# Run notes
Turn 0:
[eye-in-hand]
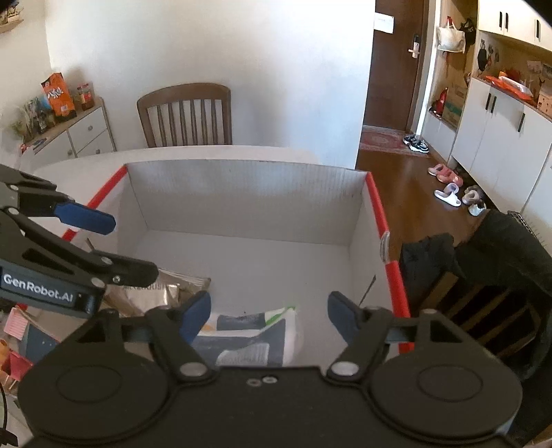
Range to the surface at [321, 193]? 0.261 m
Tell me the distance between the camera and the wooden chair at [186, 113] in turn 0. 1.059 m
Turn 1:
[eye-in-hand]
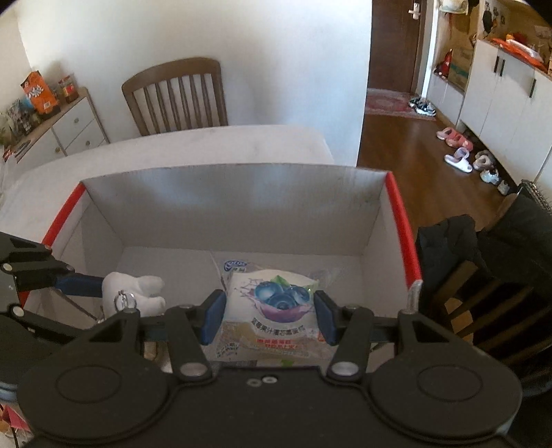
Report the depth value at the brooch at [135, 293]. 0.167 m
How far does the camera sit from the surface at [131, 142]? 0.444 m
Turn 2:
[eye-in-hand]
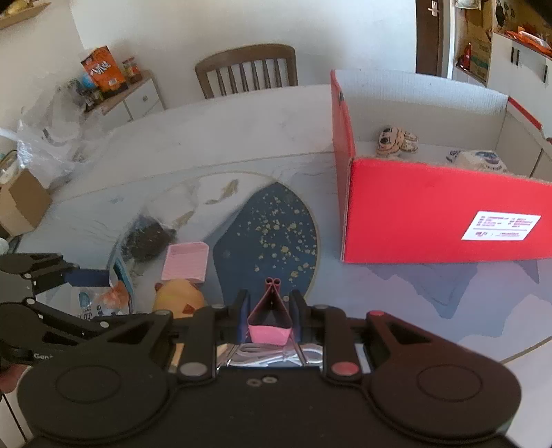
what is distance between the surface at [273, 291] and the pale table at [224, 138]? 0.336 m
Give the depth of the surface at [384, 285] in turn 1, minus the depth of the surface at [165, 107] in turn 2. -0.993 m
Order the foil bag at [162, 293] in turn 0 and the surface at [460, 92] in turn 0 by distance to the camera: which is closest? The foil bag at [162, 293] in turn 0
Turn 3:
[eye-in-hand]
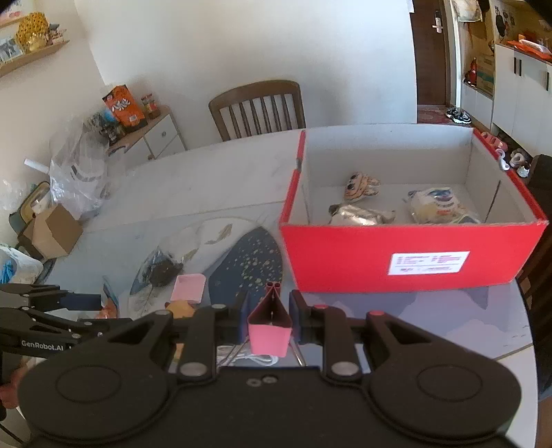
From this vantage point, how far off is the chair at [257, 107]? 1.167 m
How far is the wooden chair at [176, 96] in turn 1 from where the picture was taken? 0.952 m
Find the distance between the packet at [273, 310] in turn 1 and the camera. 0.127 m
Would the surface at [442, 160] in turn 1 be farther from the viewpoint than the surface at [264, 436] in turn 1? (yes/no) Yes
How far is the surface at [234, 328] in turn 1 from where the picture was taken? 0.125 m
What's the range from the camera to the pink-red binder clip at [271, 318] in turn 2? 0.129 m
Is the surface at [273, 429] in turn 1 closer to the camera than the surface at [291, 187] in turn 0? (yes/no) Yes
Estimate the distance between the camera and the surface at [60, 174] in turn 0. 0.487 m
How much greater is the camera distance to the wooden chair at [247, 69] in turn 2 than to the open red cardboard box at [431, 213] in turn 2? 0.850 m
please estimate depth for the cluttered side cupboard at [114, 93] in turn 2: 0.868 m
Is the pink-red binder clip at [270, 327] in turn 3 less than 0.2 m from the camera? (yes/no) Yes
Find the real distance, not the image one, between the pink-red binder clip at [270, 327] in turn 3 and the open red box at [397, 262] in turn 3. 0.156 m
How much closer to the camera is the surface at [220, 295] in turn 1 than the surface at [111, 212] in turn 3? 0.449 m
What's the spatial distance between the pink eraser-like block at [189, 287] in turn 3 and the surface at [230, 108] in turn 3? 1.081 m
